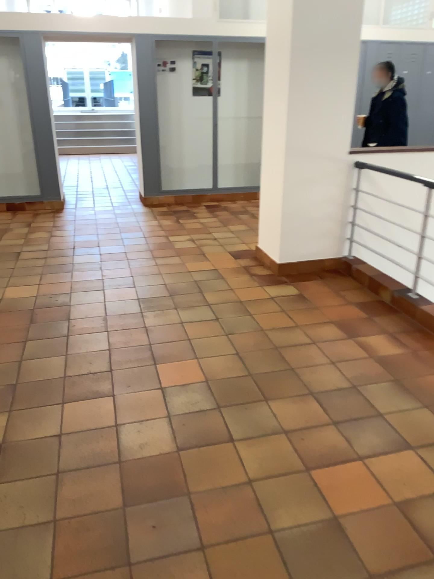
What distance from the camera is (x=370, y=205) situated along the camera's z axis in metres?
4.16

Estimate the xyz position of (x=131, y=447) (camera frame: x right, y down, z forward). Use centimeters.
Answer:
(-38, 74, 214)

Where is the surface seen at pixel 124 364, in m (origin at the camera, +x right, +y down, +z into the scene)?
(-0.54, 0.47, 2.80)

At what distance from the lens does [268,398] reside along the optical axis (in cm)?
249

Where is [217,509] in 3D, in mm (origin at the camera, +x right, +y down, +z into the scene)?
(4, 857, 1820)

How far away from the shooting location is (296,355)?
2.90 metres

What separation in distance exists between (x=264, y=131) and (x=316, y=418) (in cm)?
267

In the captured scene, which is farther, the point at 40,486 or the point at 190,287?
the point at 190,287

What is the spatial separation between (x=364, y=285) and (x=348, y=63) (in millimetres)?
1725

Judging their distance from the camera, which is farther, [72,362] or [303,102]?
[303,102]

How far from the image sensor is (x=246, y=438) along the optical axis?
220cm

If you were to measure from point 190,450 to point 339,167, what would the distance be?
276 centimetres

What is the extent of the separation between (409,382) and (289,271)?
5.69 ft

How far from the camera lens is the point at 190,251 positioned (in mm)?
4727

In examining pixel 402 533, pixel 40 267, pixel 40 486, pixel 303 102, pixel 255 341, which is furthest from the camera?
pixel 40 267

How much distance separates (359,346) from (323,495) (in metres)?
1.30

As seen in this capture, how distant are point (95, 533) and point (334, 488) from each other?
934 mm

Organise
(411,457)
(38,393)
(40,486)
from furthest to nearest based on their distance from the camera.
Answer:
(38,393), (411,457), (40,486)

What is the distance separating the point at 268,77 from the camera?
13.0ft

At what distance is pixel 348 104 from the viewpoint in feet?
12.5

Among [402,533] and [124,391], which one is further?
[124,391]

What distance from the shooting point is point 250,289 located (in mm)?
3848

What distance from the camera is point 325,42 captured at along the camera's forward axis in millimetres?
3582
